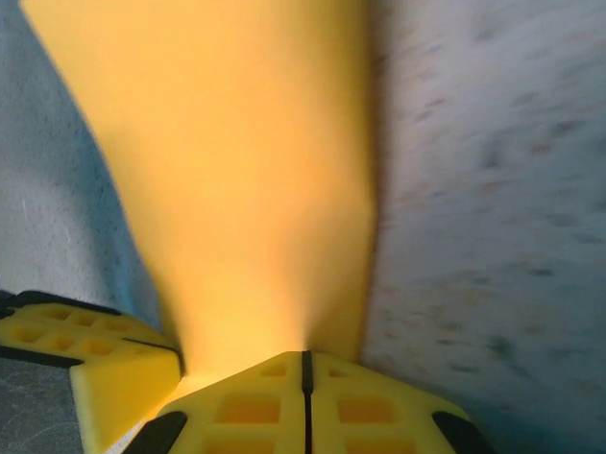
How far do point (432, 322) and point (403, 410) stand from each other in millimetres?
17

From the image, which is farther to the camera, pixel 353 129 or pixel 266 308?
pixel 266 308

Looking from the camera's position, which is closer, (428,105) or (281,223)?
(428,105)

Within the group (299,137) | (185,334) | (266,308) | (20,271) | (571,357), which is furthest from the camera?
(20,271)

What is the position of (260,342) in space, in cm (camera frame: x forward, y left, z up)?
(10.6, 1.2, -3.3)

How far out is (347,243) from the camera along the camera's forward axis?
7.7 cm

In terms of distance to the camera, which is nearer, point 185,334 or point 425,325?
point 425,325

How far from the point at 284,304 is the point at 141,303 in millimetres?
103

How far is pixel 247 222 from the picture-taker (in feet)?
0.32

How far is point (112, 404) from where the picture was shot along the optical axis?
0.12 m

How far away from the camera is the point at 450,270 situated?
0.07m

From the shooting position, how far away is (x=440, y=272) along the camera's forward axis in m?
0.07

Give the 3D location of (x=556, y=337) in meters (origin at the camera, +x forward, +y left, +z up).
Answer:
(0.055, -0.038, -0.017)

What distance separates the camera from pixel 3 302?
0.465ft

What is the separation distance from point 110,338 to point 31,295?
4.5 cm

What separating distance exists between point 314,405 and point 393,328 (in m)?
0.02

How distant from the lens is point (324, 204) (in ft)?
0.26

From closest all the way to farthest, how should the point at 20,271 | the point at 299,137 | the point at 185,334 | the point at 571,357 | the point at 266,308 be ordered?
the point at 571,357 < the point at 299,137 < the point at 266,308 < the point at 185,334 < the point at 20,271

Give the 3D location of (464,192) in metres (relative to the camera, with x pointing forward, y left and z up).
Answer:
(0.061, -0.026, 0.006)

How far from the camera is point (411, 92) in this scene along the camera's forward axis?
6.4 cm

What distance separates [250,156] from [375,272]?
0.130 feet

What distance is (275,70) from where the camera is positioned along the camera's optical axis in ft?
0.25
